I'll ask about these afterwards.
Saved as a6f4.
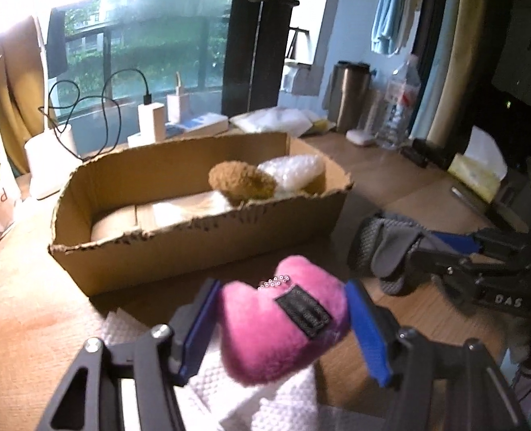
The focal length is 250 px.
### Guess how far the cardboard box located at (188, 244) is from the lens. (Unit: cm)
approximately 17.0 cm

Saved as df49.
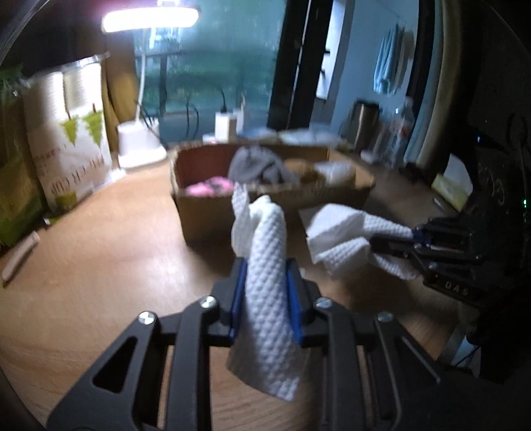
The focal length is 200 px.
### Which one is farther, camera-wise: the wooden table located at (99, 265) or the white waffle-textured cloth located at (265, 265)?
the wooden table

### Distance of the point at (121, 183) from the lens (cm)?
approximately 28.1 cm

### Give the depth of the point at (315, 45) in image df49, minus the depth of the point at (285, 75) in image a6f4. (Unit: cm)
-158.5 cm

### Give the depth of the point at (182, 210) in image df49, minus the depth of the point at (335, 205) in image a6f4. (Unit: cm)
-3.6 cm

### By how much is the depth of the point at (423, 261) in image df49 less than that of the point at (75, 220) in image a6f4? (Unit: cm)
6.2 cm

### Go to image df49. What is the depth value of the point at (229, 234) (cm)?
approximately 22.8 cm

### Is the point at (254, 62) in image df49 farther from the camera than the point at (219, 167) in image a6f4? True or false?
true

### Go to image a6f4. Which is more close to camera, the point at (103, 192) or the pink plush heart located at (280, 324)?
the pink plush heart located at (280, 324)

